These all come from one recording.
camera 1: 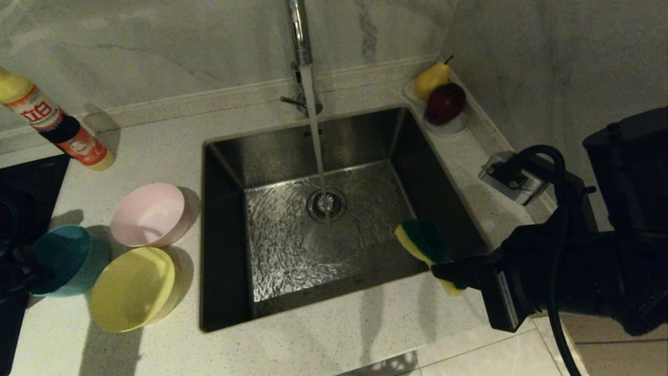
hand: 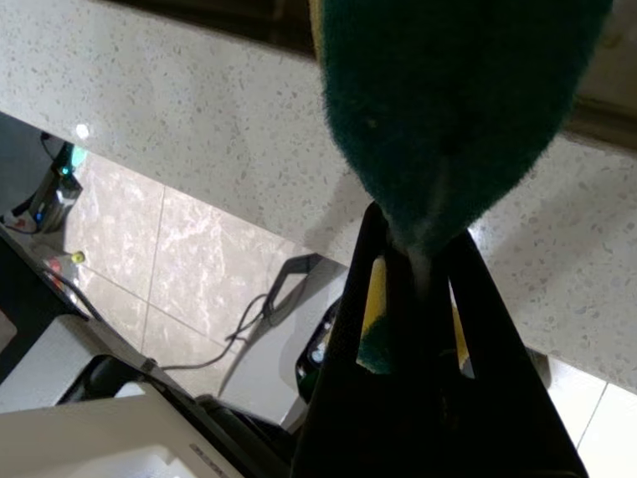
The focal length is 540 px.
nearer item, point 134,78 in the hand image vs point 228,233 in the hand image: point 134,78 in the hand image
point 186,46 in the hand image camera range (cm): 32.7
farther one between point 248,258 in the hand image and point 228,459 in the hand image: point 248,258 in the hand image
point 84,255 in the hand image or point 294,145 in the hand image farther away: point 84,255 in the hand image
